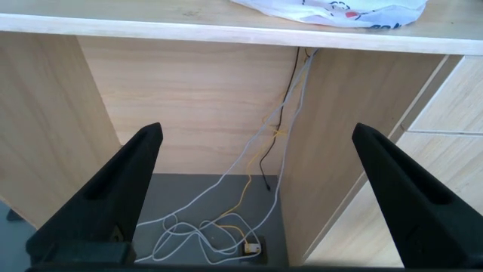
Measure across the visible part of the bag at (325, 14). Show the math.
True span ≈ 17.2 cm
Edges: (265, 14), (420, 14)
Span in the image = 420 - 265 = 155 px
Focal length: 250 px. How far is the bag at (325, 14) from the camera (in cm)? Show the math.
Distance from the camera = focal length · true span / span in the image = 250 · 17.2 / 155 = 27.7 cm
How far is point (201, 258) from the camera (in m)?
0.91
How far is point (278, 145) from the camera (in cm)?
97.9
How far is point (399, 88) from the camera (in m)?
0.36
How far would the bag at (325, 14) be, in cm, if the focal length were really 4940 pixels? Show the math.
Distance from the camera = focal length · true span / span in the image = 4940 · 17.2 / 155 = 548.2 cm
